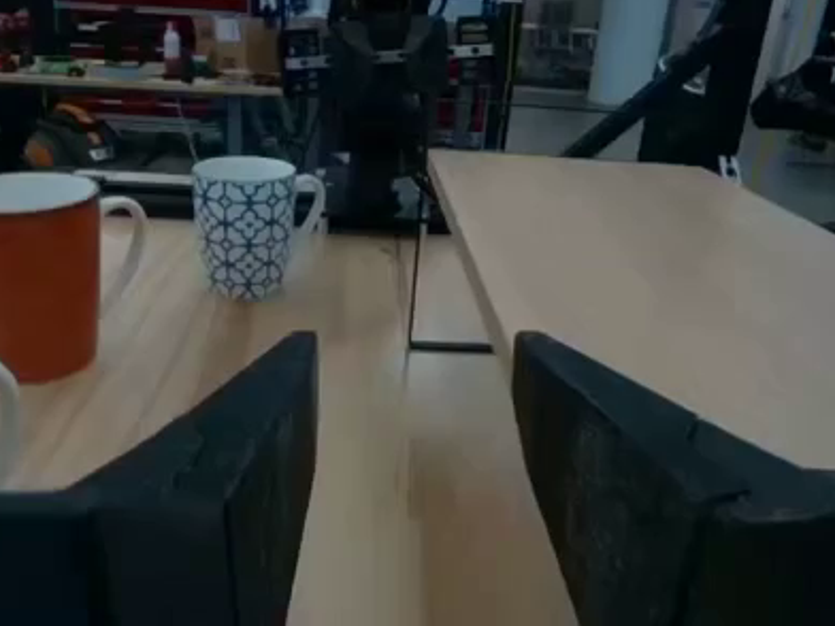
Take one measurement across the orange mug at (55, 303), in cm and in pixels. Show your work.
Actual size ≈ 13.4 cm
Edges: (34, 173), (67, 374)
Size in the image = √((67 − 34)² + (374 − 173)²) = 204 px
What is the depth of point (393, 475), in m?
0.375
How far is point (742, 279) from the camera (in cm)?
28.3
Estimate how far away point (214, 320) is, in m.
0.534
